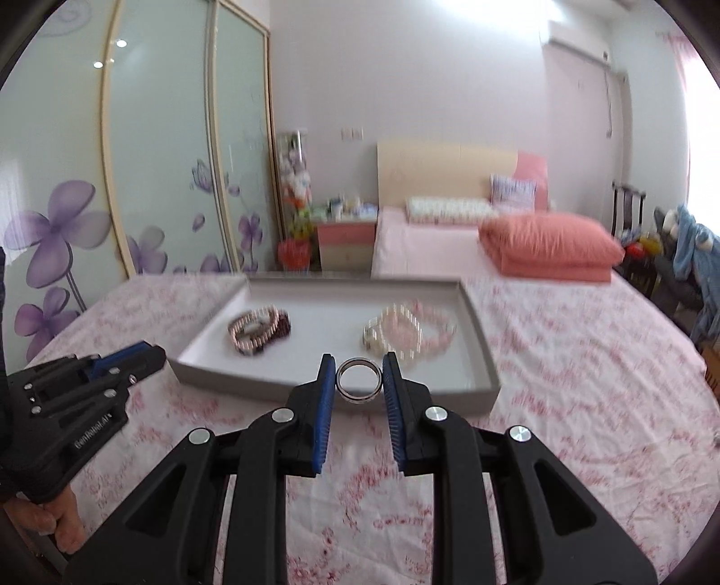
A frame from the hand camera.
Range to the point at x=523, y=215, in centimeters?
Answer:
Depth: 117.4 centimeters.
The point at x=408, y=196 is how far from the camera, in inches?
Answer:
83.0 inches, roughly.
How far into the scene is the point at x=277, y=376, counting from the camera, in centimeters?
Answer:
About 26.8 centimeters from the camera.
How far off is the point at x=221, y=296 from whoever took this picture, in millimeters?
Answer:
About 432 millimeters from the camera.
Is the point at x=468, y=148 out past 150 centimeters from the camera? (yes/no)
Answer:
Yes.
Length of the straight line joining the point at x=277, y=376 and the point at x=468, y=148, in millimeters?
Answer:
The distance is about 2241 millimeters.
